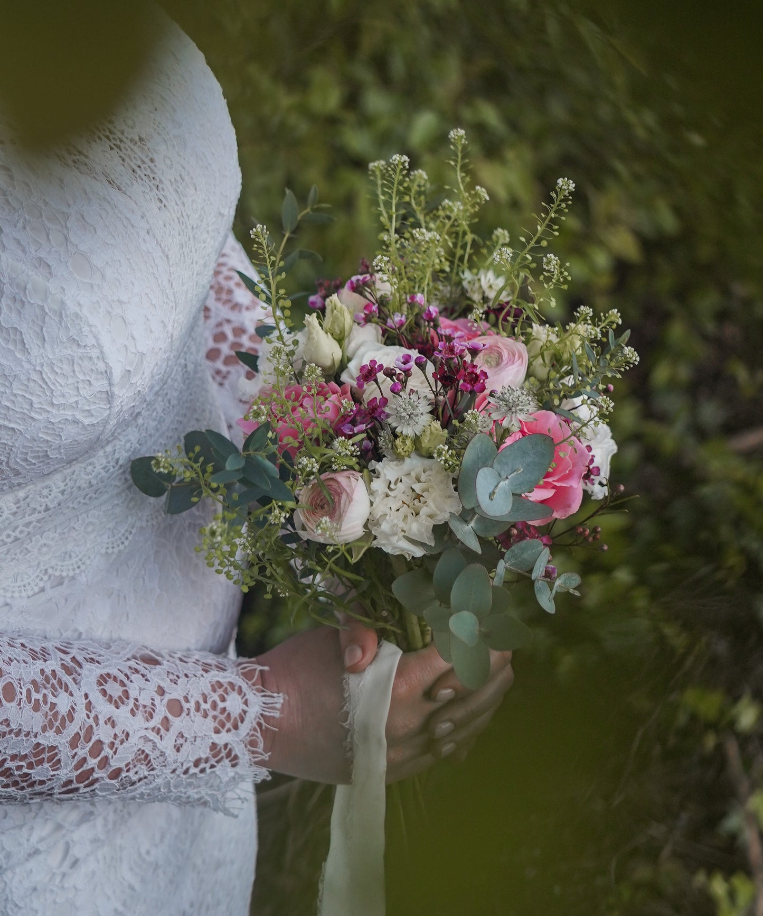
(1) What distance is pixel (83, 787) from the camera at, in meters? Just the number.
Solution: 0.742
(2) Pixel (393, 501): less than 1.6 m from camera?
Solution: yes
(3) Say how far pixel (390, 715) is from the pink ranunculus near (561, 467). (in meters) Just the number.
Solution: 0.205
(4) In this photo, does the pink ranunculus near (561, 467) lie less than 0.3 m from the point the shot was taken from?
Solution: no
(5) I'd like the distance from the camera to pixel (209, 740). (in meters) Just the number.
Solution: 0.782
